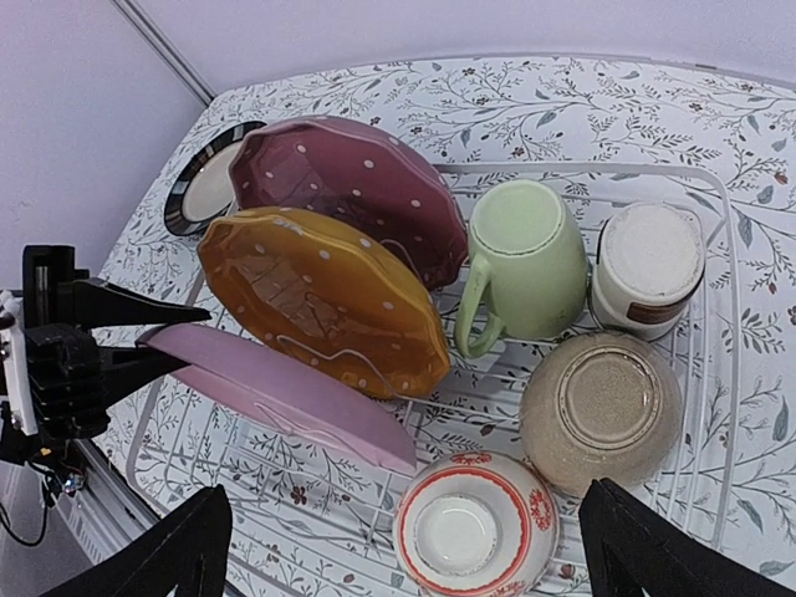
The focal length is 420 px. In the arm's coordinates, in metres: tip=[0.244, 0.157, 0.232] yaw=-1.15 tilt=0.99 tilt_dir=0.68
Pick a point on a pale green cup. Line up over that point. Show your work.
Pale green cup: at (529, 264)
Where the gripper would land: (502, 506)
Offset right in the picture ≈ 0.036 m
Offset up in the picture ≈ 0.124 m
Picture right, in the arm's axes = (cos(yaw), sin(yaw)) = (cos(-1.15), sin(-1.15)) = (0.408, -0.913)
Picture up, in the arm's axes = (-sin(yaw), cos(yaw)) = (0.913, 0.408)
Move = offset right * picture right + offset up * picture up = 0.036 * (0.408, -0.913) + 0.124 * (0.913, 0.408) = (0.128, 0.018) m
New position = tip + move = (0.244, 0.157) + (0.128, 0.018) = (0.372, 0.175) m
Distance to move = sqrt(0.128^2 + 0.018^2) = 0.129 m
Lined up before moving (within 0.02 m)? 0.129 >= 0.02, so no
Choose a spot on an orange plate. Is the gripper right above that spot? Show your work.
Orange plate: at (311, 285)
Where the gripper would land: (502, 506)
Offset right in the picture ≈ -0.103 m
Offset up in the picture ≈ 0.142 m
Picture right, in the arm's axes = (cos(yaw), sin(yaw)) = (cos(-1.15), sin(-1.15)) = (0.408, -0.913)
Picture up, in the arm's axes = (-sin(yaw), cos(yaw)) = (0.913, 0.408)
Move = offset right * picture right + offset up * picture up = -0.103 * (0.408, -0.913) + 0.142 * (0.913, 0.408) = (0.088, 0.152) m
New position = tip + move = (0.244, 0.157) + (0.088, 0.152) = (0.332, 0.309) m
Distance to move = sqrt(0.088^2 + 0.152^2) = 0.176 m
Lined up (within 0.02 m)? 0.176 >= 0.02, so no
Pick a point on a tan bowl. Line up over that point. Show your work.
Tan bowl: at (601, 413)
Where the gripper would land: (502, 506)
Offset right in the picture ≈ 0.061 m
Offset up in the picture ≈ 0.043 m
Picture right, in the arm's axes = (cos(yaw), sin(yaw)) = (cos(-1.15), sin(-1.15)) = (0.408, -0.913)
Picture up, in the arm's axes = (-sin(yaw), cos(yaw)) = (0.913, 0.408)
Move = offset right * picture right + offset up * picture up = 0.061 * (0.408, -0.913) + 0.043 * (0.913, 0.408) = (0.064, -0.038) m
New position = tip + move = (0.244, 0.157) + (0.064, -0.038) = (0.308, 0.119) m
Distance to move = sqrt(0.064^2 + (-0.038)^2) = 0.074 m
Lined up before moving (within 0.02 m)? 0.074 >= 0.02, so no
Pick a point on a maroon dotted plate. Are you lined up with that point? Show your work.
Maroon dotted plate: at (332, 167)
Where the gripper would land: (502, 506)
Offset right in the picture ≈ -0.076 m
Offset up in the picture ≈ 0.215 m
Picture right, in the arm's axes = (cos(yaw), sin(yaw)) = (cos(-1.15), sin(-1.15)) = (0.408, -0.913)
Picture up, in the arm's axes = (-sin(yaw), cos(yaw)) = (0.913, 0.408)
Move = offset right * picture right + offset up * picture up = -0.076 * (0.408, -0.913) + 0.215 * (0.913, 0.408) = (0.165, 0.157) m
New position = tip + move = (0.244, 0.157) + (0.165, 0.157) = (0.409, 0.314) m
Distance to move = sqrt(0.165^2 + 0.157^2) = 0.228 m
Lined up (within 0.02 m)? 0.228 >= 0.02, so no
